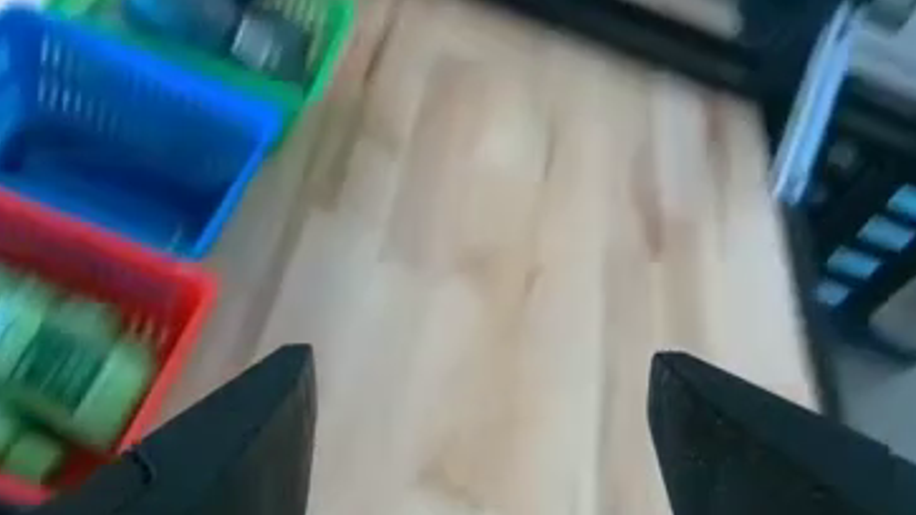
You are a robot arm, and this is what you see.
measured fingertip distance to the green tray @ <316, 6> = 44.3 cm.
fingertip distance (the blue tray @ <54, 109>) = 40.1 cm.
